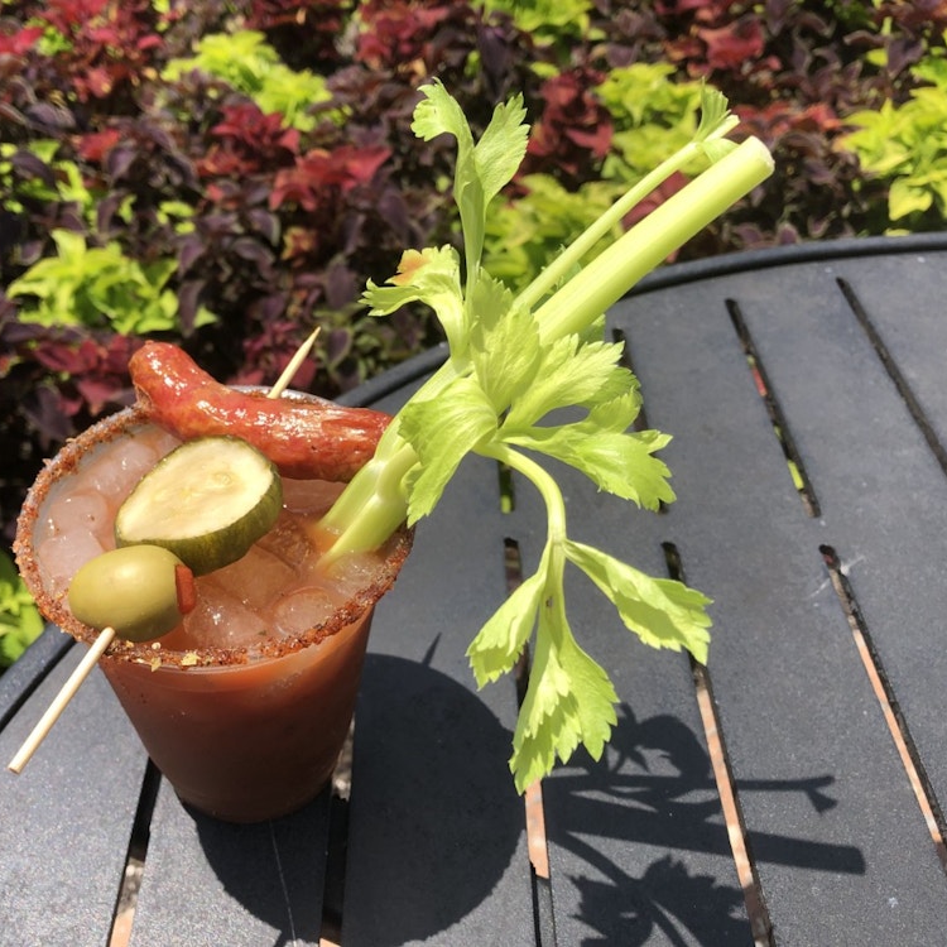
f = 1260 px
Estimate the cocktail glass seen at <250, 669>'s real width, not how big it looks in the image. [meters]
approx. 0.09 meters
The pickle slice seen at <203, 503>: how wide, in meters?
approx. 0.04 meters
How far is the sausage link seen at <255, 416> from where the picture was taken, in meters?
approx. 0.33 meters
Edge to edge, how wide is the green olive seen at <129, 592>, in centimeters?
approx. 2 centimeters
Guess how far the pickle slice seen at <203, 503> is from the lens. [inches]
approx. 12 inches
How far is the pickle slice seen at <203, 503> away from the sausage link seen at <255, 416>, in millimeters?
approx. 36 millimeters
